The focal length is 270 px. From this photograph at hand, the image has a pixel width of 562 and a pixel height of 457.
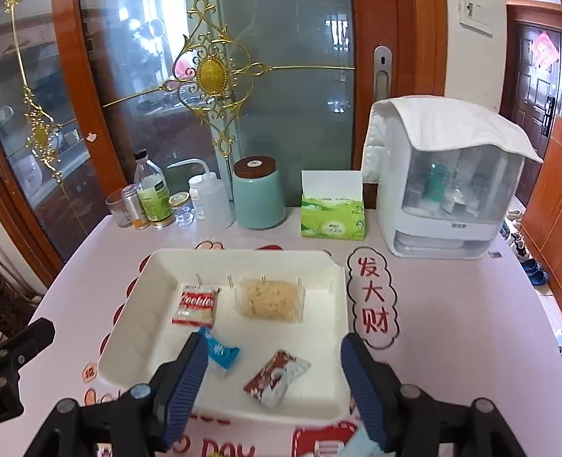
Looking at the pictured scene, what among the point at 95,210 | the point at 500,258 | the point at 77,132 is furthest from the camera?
the point at 95,210

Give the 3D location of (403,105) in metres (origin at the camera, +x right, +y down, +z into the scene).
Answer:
(0.179, -0.188, 0.346)

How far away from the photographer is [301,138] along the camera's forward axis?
59.4 cm

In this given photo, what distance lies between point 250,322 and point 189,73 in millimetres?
520

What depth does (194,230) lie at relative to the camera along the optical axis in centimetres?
61.6

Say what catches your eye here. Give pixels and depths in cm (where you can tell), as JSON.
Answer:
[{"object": "blue candy", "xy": [222, 352], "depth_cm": 34.8}, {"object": "brown-red wrapper", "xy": [277, 377], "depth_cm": 31.6}, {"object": "red-and-white cookie packet", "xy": [194, 305], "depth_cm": 42.2}, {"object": "clear-wrapped rice cake", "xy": [270, 302]}, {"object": "counter", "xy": [451, 338], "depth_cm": 34.9}]

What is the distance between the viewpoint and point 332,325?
0.392 meters

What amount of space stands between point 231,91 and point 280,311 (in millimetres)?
455

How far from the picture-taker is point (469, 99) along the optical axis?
43.6cm

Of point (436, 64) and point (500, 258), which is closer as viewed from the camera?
point (436, 64)

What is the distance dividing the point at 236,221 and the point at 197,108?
28.0 centimetres

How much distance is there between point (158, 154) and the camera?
0.630 meters

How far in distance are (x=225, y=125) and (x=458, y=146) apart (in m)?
0.469

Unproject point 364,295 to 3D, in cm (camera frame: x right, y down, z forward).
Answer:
(14.4, 11.2, 43.6)

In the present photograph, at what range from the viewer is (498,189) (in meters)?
0.376

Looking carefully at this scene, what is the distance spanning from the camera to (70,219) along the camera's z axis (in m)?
0.839

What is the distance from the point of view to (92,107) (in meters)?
0.516

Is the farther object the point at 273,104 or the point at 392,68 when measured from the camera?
the point at 273,104
